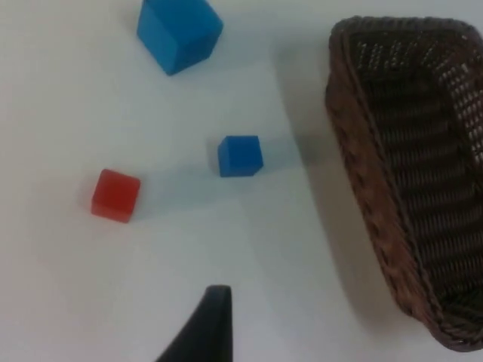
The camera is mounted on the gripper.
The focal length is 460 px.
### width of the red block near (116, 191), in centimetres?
Approximately 2.8 centimetres.

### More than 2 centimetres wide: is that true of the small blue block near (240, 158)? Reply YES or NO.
YES

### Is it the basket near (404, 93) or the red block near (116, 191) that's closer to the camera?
Pretty sure it's the red block.

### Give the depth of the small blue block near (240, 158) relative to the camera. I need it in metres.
The depth is 0.372 metres.

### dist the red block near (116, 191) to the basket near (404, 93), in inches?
The distance is about 12.3 inches.

